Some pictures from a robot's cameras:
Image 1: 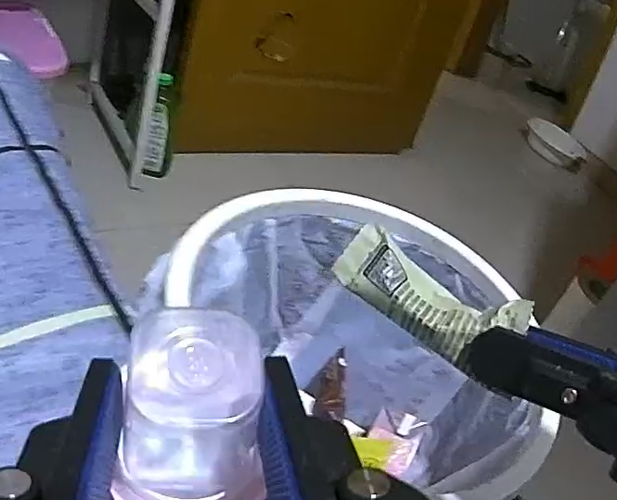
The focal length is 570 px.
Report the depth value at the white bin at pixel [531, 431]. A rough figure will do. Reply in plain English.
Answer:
About 296 mm.
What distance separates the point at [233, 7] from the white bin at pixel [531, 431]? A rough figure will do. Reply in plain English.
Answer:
It's about 1117 mm.
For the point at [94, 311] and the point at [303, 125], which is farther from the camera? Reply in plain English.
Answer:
The point at [303, 125] is more distant.
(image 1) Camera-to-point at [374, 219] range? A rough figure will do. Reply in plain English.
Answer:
Estimated at 414 mm.
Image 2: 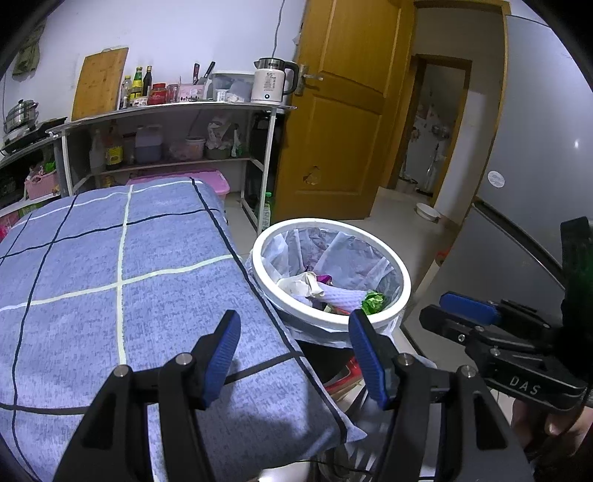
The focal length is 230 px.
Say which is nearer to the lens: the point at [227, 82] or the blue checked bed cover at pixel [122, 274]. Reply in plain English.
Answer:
That's the blue checked bed cover at pixel [122, 274].
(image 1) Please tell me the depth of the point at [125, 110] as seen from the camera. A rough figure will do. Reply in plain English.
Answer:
1276 mm.
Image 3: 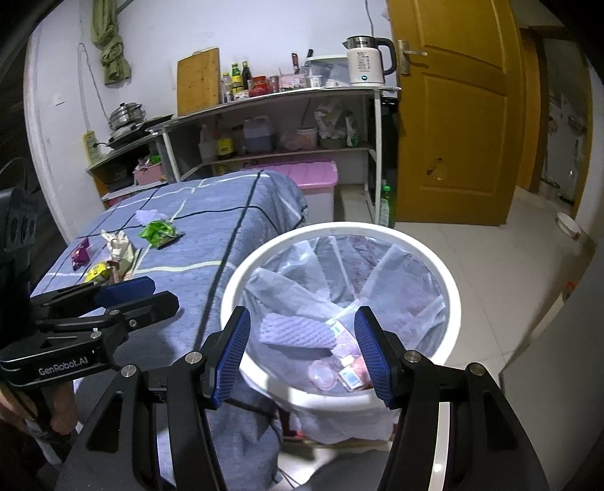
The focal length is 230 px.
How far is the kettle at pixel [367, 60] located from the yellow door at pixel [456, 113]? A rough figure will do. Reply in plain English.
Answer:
Around 525 mm.
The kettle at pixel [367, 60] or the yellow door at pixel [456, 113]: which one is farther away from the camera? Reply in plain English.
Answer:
The yellow door is farther.
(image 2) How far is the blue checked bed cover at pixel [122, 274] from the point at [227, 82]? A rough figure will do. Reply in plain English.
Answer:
Around 1135 mm.
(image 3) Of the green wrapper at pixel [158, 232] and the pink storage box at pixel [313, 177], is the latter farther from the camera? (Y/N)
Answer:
Y
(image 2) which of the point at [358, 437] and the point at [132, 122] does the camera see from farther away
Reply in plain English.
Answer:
Looks like the point at [132, 122].
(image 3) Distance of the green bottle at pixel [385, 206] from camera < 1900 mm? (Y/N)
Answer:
Y
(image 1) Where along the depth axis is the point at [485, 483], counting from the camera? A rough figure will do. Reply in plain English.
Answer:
The camera is 250 mm from the point at [485, 483].
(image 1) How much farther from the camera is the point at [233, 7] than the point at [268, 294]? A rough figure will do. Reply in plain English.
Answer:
Around 749 mm, I think.
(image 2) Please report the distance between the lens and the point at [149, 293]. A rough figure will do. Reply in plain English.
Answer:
Close to 219 mm.
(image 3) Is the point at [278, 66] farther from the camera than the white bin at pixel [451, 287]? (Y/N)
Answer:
Y
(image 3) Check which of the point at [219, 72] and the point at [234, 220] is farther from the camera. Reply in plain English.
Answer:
The point at [219, 72] is the more distant one.
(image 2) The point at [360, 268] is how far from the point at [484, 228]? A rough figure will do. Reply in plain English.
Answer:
My estimate is 482 mm.
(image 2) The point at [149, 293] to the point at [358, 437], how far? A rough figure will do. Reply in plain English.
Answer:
About 266 mm.
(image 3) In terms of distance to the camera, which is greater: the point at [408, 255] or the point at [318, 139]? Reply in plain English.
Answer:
The point at [318, 139] is further.
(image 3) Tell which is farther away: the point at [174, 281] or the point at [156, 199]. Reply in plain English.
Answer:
The farther one is the point at [156, 199].
